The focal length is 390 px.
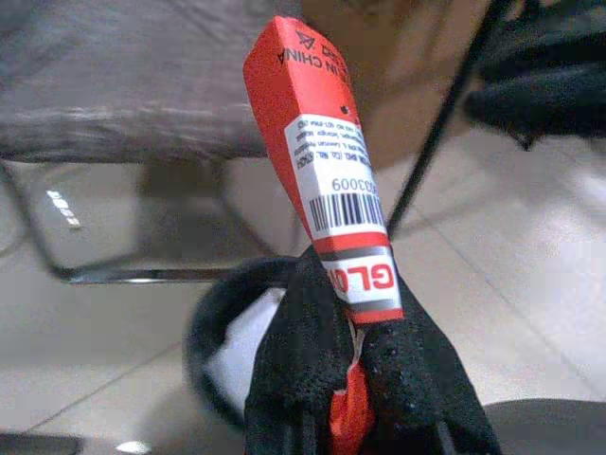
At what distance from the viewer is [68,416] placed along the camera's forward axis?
2.050 feet

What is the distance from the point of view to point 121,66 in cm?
46.8

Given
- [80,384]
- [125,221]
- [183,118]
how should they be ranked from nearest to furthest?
[183,118] → [80,384] → [125,221]

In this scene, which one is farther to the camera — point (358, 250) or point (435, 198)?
point (435, 198)

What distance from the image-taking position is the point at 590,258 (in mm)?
909

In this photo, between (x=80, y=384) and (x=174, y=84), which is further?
(x=80, y=384)

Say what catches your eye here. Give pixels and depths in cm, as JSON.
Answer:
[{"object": "red tube", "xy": [326, 200], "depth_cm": 6.4}]

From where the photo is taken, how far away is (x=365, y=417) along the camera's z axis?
0.061 m

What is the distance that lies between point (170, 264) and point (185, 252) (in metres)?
0.038

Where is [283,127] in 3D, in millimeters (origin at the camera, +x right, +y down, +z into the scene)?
(-4, -18, 69)

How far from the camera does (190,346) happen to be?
0.460 metres

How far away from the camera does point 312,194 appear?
66mm

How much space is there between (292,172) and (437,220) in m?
0.895

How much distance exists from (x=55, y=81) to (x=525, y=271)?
93.1 centimetres

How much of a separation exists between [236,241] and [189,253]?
0.099 metres

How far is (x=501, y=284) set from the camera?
2.776 feet

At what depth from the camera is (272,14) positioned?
0.555 metres

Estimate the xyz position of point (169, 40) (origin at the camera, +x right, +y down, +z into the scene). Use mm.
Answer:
(-178, -245, 503)
